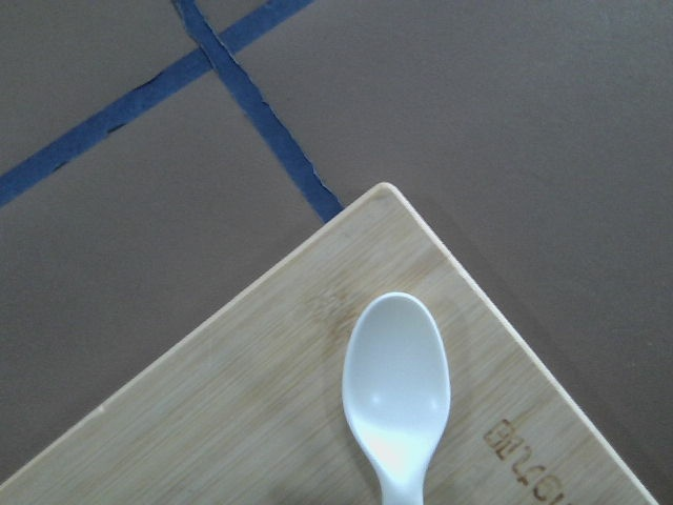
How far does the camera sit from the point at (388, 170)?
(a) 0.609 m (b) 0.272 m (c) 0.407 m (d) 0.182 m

(d)

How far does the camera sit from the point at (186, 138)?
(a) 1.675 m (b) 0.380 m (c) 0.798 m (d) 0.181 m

(d)

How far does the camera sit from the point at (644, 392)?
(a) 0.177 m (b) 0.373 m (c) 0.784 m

(a)

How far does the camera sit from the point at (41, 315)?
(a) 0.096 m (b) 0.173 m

(b)

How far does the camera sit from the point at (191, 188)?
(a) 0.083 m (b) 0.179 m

(b)

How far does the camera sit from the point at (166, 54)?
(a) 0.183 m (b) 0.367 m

(a)

